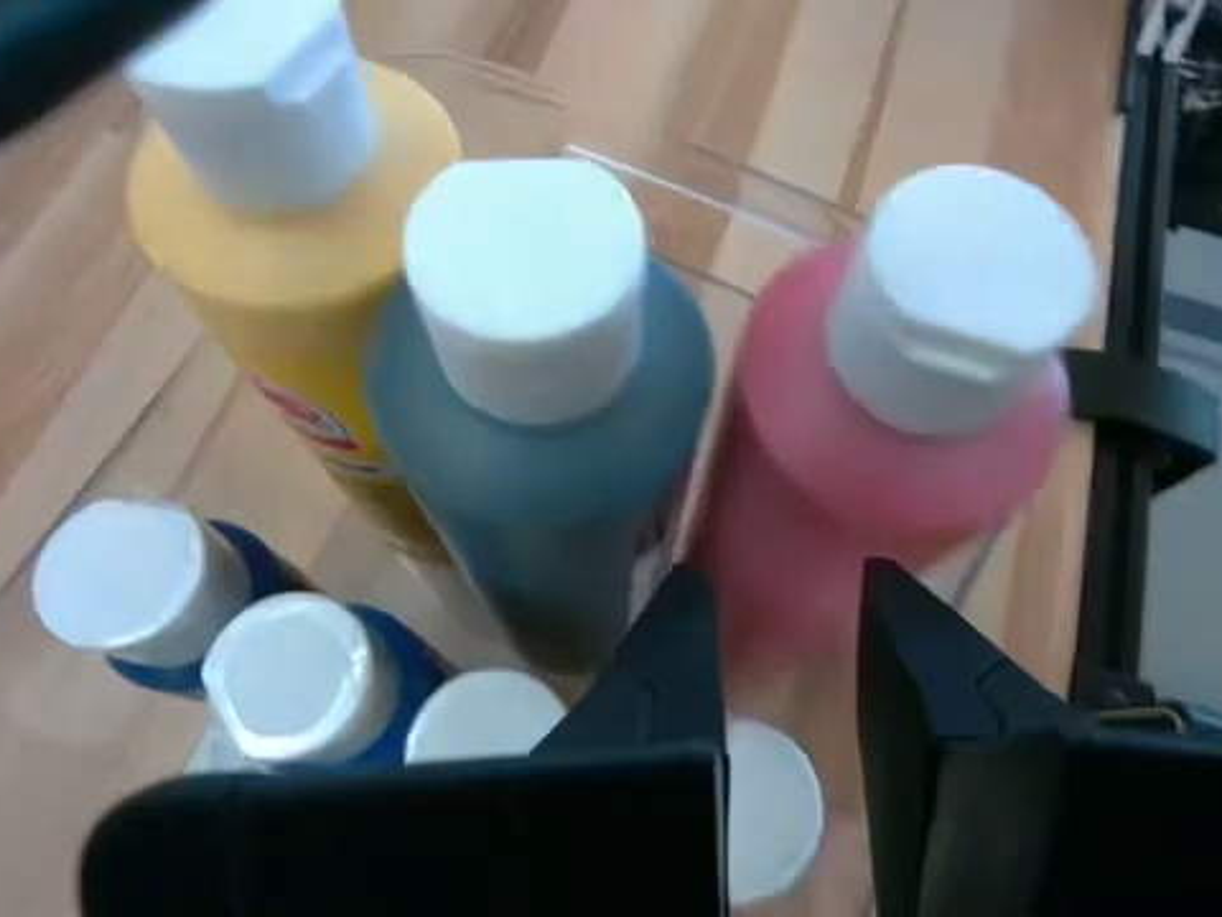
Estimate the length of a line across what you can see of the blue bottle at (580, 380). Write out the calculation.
Physical size ≈ 4.8 cm
Opposite edges: (410, 487), (698, 308)
Size in the image = √((698 − 410)² + (487 − 308)²) = 339 px
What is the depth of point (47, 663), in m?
0.23
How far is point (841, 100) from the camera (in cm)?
33.4
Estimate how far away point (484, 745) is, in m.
0.13
